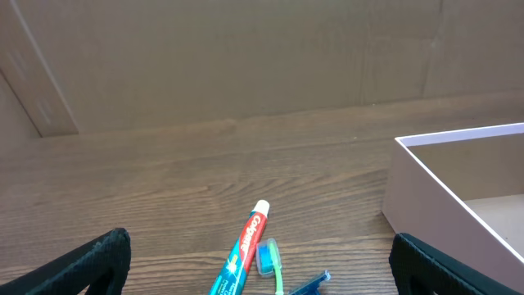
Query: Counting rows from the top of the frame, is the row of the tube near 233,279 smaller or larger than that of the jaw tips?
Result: larger
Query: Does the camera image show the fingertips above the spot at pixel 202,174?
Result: no
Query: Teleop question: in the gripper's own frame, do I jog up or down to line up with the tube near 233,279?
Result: down
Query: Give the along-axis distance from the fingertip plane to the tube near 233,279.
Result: about 0.100 meters
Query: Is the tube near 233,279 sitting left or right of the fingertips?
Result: left
